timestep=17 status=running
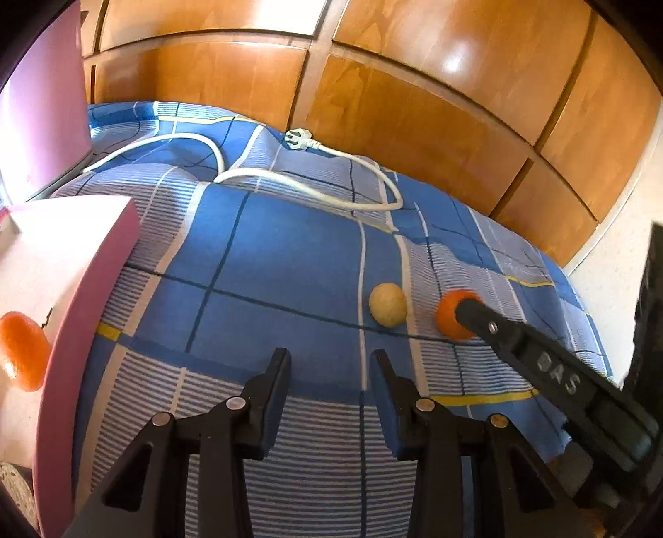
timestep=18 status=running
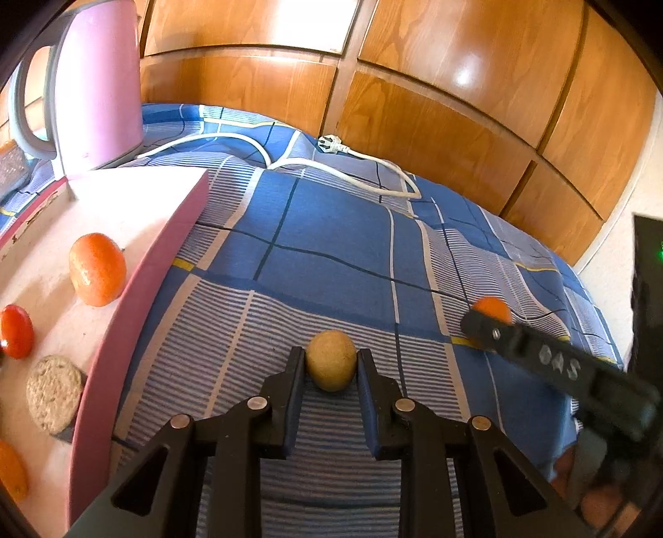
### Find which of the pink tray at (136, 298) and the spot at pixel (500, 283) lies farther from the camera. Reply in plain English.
When the pink tray at (136, 298) and the spot at pixel (500, 283) are compared by camera distance, the farther is the spot at pixel (500, 283).

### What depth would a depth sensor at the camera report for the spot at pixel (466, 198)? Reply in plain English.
Seen from the camera, the spot at pixel (466, 198) lies at a depth of 14.9 inches.

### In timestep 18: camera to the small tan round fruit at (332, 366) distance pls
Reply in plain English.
From the look of it, the small tan round fruit at (332, 366) is 4.2 inches from the camera.

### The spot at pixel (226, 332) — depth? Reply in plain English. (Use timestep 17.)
The camera sees the spot at pixel (226, 332) at a depth of 5.0 inches.

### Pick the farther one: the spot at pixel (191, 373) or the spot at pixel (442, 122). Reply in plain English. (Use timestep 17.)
Seen from the camera, of the spot at pixel (191, 373) and the spot at pixel (442, 122) the further one is the spot at pixel (442, 122).

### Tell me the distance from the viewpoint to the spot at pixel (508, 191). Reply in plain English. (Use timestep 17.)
The spot at pixel (508, 191) has a depth from the camera of 14.2 inches.

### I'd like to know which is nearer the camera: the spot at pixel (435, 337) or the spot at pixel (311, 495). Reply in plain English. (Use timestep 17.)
Of the spot at pixel (435, 337) and the spot at pixel (311, 495), the lower depth value goes to the spot at pixel (311, 495).

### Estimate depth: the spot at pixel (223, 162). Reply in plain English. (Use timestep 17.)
The range from the camera to the spot at pixel (223, 162) is 8.9 inches.

